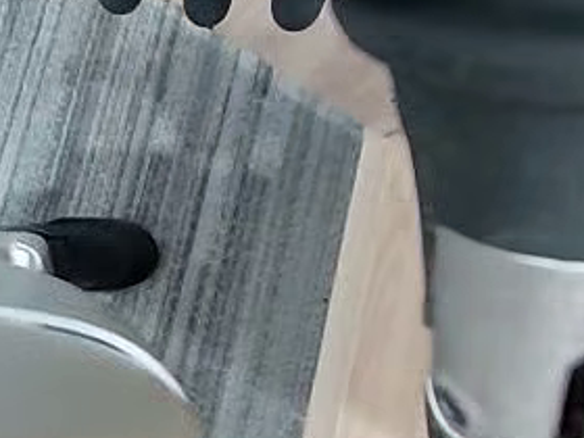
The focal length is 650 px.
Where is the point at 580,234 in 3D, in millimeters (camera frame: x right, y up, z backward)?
(27, -1, -69)

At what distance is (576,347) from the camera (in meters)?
0.078

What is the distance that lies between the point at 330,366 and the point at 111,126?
293 millimetres

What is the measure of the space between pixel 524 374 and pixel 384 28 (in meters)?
0.042

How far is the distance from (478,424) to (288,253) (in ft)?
1.794

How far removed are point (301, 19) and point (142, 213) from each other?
0.435 meters

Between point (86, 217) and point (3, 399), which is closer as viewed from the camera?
point (3, 399)

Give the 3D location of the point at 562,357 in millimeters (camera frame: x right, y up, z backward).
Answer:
(28, -15, -79)

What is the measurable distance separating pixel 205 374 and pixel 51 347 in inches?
16.72

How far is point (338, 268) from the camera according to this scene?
0.643 m

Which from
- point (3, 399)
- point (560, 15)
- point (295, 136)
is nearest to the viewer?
point (560, 15)

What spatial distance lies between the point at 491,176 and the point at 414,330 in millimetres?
546

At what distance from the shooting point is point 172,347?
0.593 meters

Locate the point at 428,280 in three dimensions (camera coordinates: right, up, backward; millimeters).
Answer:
(16, -7, -85)

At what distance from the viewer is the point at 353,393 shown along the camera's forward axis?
579 mm

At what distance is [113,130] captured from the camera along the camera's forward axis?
1.899ft

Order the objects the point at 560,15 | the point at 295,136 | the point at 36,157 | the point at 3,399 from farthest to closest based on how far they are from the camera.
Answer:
1. the point at 295,136
2. the point at 36,157
3. the point at 3,399
4. the point at 560,15

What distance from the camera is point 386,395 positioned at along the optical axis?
587mm

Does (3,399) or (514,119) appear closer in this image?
(514,119)

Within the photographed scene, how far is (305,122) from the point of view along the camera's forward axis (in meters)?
0.646

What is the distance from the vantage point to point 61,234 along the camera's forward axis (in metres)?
0.522

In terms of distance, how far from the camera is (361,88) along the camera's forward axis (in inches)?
22.09

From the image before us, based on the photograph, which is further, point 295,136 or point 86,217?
point 295,136
